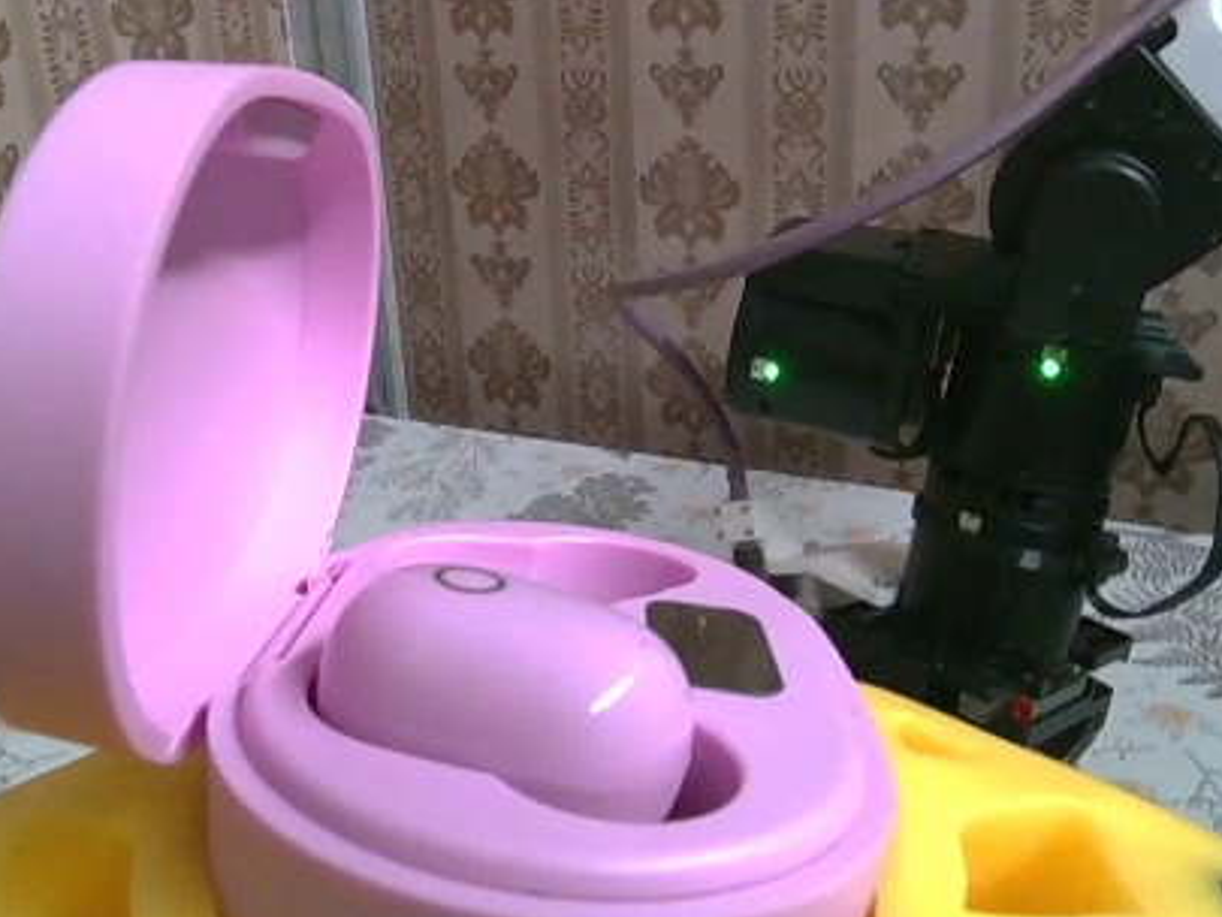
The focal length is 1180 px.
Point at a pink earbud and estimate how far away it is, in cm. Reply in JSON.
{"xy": [484, 671], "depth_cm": 6.1}
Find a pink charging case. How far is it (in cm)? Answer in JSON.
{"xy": [173, 312], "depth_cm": 8.1}
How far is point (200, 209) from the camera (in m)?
0.081
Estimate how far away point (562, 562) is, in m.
0.098
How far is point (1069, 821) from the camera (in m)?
0.068
